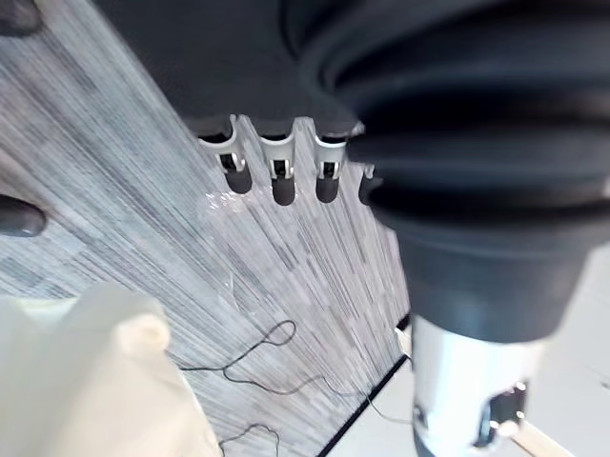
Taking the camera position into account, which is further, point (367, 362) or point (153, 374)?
point (367, 362)

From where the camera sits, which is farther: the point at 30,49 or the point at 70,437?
the point at 30,49

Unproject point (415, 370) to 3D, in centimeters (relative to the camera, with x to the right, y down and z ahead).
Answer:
(3.3, 4.3, 9.4)

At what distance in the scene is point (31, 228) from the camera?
46.1 centimetres

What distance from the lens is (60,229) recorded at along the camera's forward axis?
1.649ft

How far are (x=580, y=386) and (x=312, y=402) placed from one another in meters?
1.140

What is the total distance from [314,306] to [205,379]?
41.8 centimetres

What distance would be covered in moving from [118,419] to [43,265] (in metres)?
0.557

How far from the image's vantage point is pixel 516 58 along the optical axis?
0.048 meters

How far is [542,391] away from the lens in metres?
1.214

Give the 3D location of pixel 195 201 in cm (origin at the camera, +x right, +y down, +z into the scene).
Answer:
(-26.1, -8.3, 63.6)

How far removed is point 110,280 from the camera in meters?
0.587

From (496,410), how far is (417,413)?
31 millimetres

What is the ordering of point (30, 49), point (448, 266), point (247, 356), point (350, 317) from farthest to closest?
point (350, 317) > point (247, 356) > point (30, 49) > point (448, 266)

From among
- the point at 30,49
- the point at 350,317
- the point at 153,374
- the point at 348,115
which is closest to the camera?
the point at 348,115

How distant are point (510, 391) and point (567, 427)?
157.2 cm

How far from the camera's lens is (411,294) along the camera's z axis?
7.3cm

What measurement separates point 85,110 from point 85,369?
503 millimetres

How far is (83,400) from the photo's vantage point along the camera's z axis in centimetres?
11.9

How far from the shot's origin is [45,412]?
0.115 meters

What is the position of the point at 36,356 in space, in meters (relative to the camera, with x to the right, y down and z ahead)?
(-0.131, 0.056, 0.135)

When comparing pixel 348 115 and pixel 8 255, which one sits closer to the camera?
pixel 348 115

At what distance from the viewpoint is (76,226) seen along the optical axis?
51.5 cm
